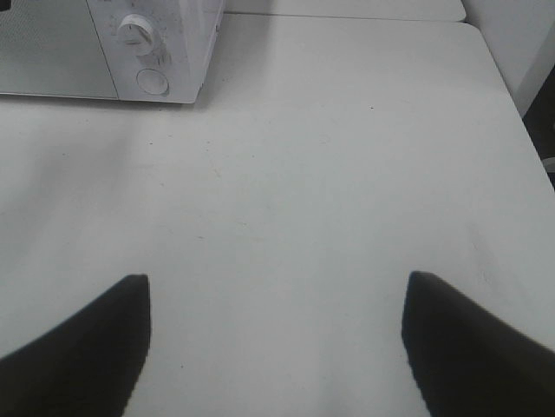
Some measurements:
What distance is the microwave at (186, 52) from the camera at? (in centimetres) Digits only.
47.0
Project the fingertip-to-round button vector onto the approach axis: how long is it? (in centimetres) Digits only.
41.3
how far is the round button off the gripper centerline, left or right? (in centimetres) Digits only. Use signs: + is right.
-13.5
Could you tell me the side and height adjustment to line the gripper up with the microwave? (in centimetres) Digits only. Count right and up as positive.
-8.9, +4.5
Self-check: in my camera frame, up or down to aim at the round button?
up
